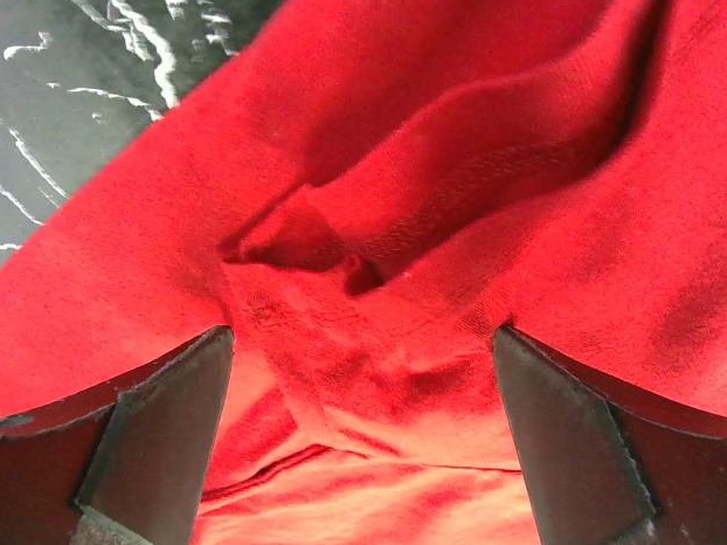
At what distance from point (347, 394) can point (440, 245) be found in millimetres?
64

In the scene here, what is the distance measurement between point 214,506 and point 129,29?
0.182 m

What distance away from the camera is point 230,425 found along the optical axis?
0.175m

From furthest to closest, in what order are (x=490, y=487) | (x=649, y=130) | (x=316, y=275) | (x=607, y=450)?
(x=490, y=487) > (x=316, y=275) > (x=649, y=130) > (x=607, y=450)

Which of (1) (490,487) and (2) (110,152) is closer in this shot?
(2) (110,152)

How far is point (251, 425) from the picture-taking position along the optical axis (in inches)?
6.85

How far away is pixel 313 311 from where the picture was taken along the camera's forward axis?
13.9 cm

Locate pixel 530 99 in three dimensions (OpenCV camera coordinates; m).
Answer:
(0.038, -0.039, 0.104)

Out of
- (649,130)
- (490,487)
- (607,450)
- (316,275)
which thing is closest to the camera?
(607,450)

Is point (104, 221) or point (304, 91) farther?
point (104, 221)

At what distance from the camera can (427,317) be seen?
5.33 inches

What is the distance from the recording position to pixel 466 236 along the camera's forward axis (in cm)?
12.2

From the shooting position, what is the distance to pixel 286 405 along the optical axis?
0.535ft

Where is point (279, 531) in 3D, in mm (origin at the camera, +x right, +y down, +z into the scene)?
(-41, 126, 219)

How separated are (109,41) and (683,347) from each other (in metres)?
0.181

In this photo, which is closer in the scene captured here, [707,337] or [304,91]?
[304,91]

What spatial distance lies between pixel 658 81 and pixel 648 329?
0.246 ft

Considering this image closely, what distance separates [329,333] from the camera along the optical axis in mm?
144

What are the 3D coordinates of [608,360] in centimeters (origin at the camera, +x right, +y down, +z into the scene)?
(7.9, 2.9, 14.6)

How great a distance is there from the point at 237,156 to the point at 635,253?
0.362ft

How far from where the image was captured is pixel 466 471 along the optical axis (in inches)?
7.31

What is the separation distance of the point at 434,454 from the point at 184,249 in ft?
0.378

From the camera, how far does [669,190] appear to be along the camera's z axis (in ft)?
0.376
